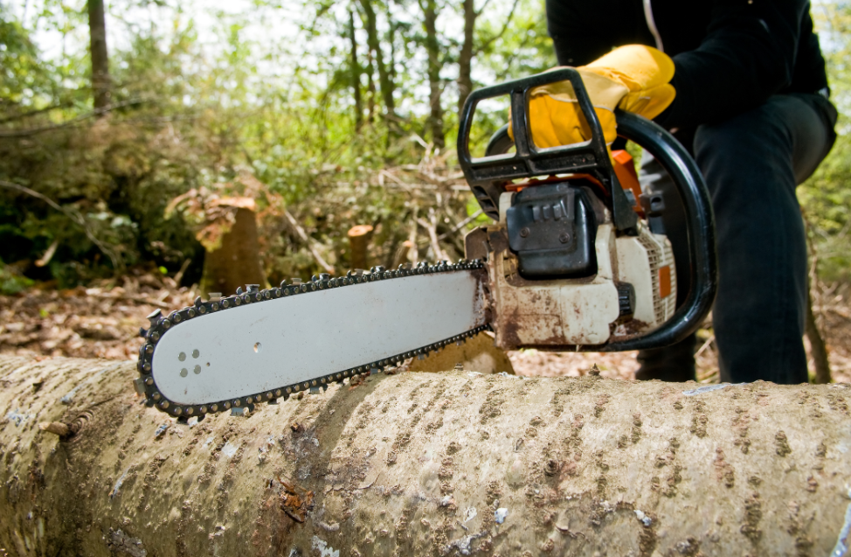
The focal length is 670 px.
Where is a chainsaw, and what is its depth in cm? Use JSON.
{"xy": [501, 282], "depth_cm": 76.8}
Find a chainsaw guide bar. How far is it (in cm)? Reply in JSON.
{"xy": [304, 336], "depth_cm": 63.4}
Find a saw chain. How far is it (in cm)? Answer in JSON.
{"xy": [270, 295], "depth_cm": 61.7}
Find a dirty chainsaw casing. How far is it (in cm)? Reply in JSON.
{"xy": [584, 233], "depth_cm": 70.8}
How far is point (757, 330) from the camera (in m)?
0.787
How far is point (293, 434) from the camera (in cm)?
58.5
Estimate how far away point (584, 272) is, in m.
0.721
